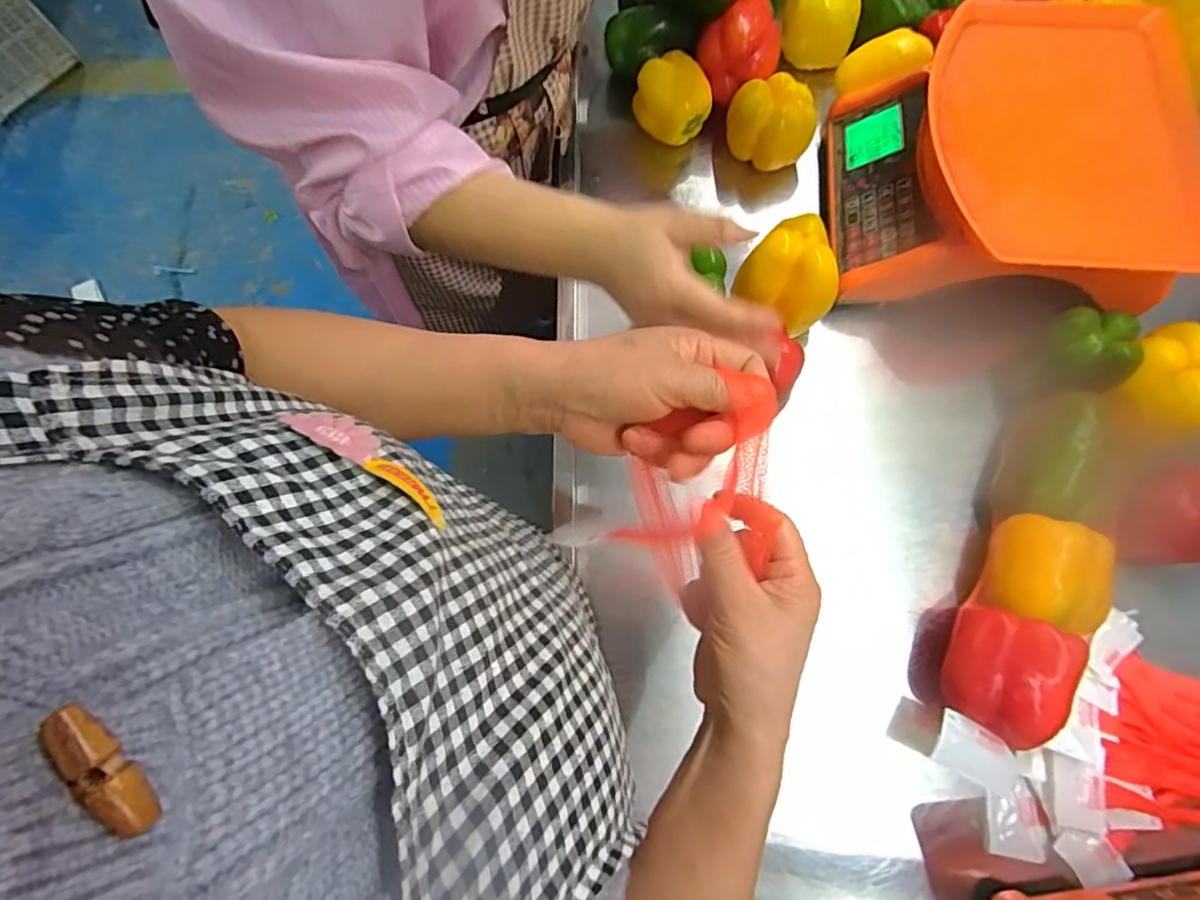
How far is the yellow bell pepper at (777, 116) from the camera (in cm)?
61.1
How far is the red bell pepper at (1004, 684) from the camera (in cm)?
43.8
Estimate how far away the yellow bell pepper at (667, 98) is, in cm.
61.7
